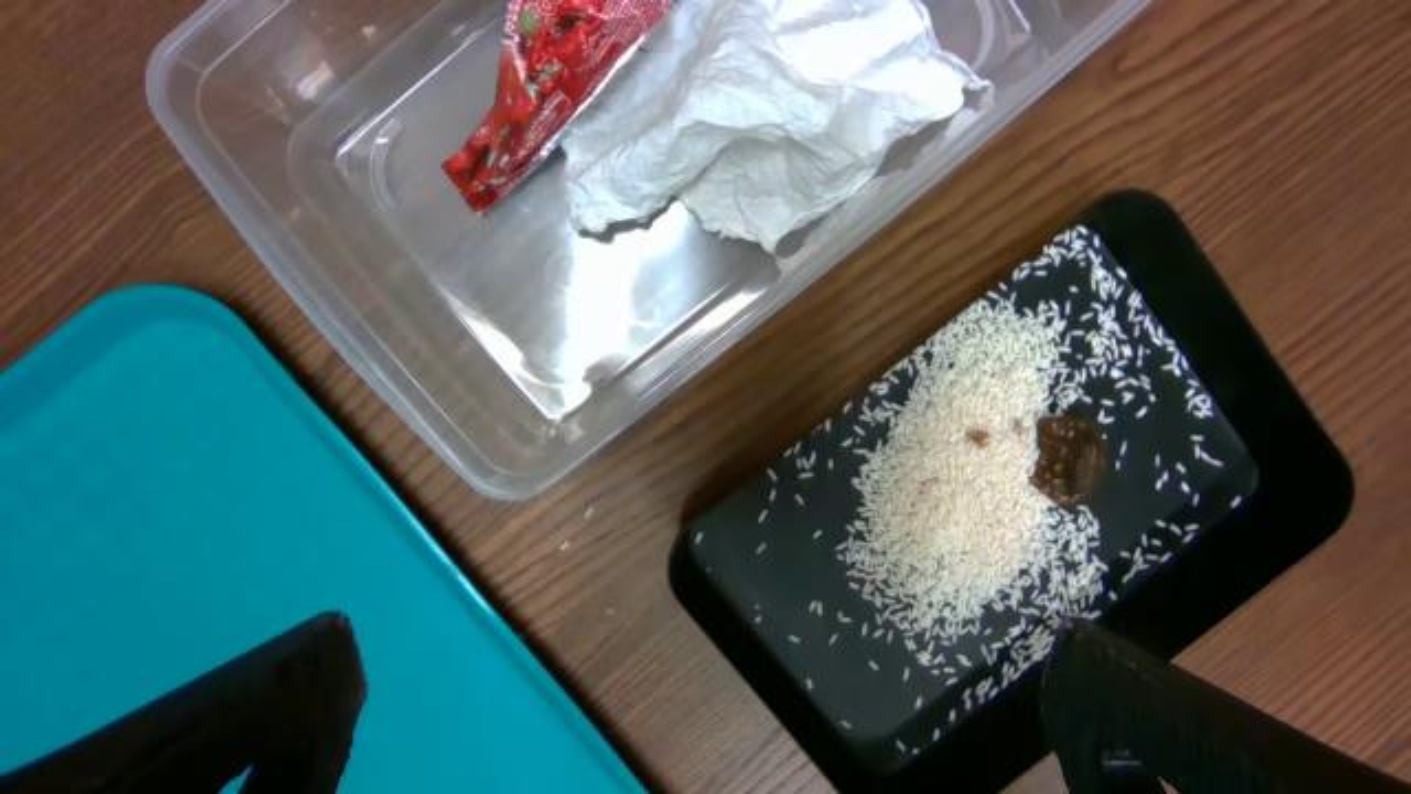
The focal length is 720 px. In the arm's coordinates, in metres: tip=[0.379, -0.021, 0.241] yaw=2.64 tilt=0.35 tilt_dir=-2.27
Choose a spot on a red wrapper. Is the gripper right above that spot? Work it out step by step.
Red wrapper: at (569, 36)
Spot straight below the gripper: (665, 422)
Error right in the image ≈ -0.039 m
Error up in the image ≈ 0.161 m
Image right, in the arm's axes = (cos(yaw), sin(yaw)) = (cos(2.64), sin(2.64)) = (-0.877, 0.481)
Image up, in the arm's axes = (-sin(yaw), cos(yaw)) = (-0.481, -0.877)
Move = error right × image right + error up × image up = -0.039 × (-0.877, 0.481) + 0.161 × (-0.481, -0.877) = (-0.043, -0.160) m
Target = tip + move = (0.379, -0.021) + (-0.043, -0.160) = (0.336, -0.181) m
Distance to move = √((-0.043)² + (-0.160)²) = 0.166 m
Lined up (within 0.02 m)? 0.166 ≥ 0.02, so no
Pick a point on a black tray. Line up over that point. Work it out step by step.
Black tray: at (1286, 475)
Spot straight below the gripper: (665, 422)
Error right in the image ≈ 0.302 m
Error up in the image ≈ -0.024 m
Image right, in the arm's axes = (cos(yaw), sin(yaw)) = (cos(2.64), sin(2.64)) = (-0.877, 0.481)
Image up, in the arm's axes = (-sin(yaw), cos(yaw)) = (-0.481, -0.877)
Move = error right × image right + error up × image up = 0.302 × (-0.877, 0.481) + (-0.024) × (-0.481, -0.877) = (-0.253, 0.166) m
Target = tip + move = (0.379, -0.021) + (-0.253, 0.166) = (0.126, 0.145) m
Distance to move = √((-0.253)² + 0.166²) = 0.303 m
Already lined up (within 0.02 m)? 0.303 ≥ 0.02, so no
